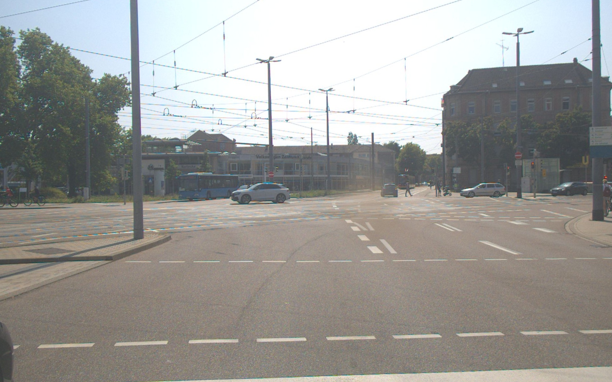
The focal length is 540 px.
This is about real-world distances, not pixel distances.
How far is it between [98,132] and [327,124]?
101 feet

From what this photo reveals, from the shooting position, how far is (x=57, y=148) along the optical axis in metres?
64.4

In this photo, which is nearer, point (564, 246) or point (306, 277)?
point (306, 277)

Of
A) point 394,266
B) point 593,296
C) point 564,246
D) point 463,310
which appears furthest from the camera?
point 564,246

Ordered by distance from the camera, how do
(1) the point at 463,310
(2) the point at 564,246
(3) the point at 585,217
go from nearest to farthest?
1. (1) the point at 463,310
2. (2) the point at 564,246
3. (3) the point at 585,217

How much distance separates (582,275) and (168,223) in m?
16.2

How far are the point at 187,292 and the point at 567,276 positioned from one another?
651 cm

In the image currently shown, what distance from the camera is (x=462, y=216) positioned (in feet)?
81.0

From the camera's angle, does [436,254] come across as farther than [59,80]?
No

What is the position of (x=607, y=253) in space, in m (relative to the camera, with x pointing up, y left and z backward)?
(-1.41, -7.11, -12.80)

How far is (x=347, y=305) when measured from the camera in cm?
715

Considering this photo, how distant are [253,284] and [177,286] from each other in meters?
1.17

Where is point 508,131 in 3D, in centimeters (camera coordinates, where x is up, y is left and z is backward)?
(834, -2964, -7940)

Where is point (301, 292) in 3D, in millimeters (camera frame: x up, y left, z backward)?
(-1408, 62, -7894)

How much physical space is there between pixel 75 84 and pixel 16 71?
7895mm

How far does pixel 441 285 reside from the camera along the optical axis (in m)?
8.56

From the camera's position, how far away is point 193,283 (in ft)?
28.3

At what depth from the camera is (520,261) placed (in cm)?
1147

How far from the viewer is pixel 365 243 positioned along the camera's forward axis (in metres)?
15.0

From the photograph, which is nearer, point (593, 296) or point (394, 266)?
point (593, 296)

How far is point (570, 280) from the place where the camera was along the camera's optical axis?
29.6ft

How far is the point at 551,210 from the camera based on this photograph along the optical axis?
2941 cm

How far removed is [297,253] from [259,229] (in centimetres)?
623
